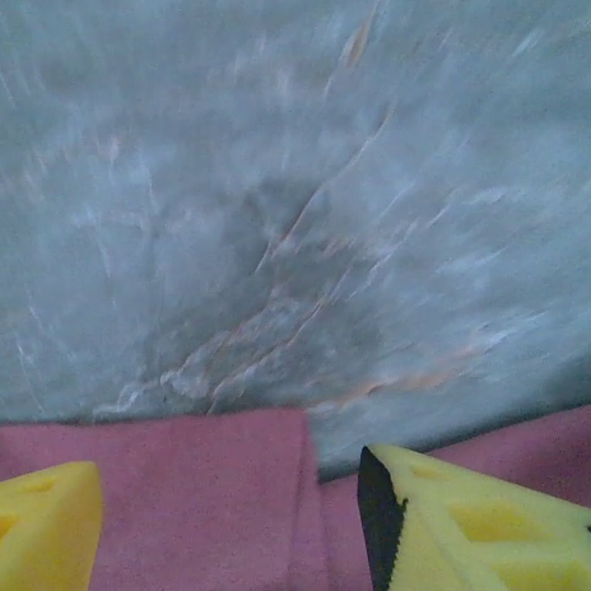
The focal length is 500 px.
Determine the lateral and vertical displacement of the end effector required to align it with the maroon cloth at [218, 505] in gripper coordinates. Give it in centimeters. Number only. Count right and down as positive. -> [-0.3, 4.9]
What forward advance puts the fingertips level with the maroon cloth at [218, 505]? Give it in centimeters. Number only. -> 3.5
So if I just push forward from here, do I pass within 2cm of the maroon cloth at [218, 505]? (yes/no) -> no
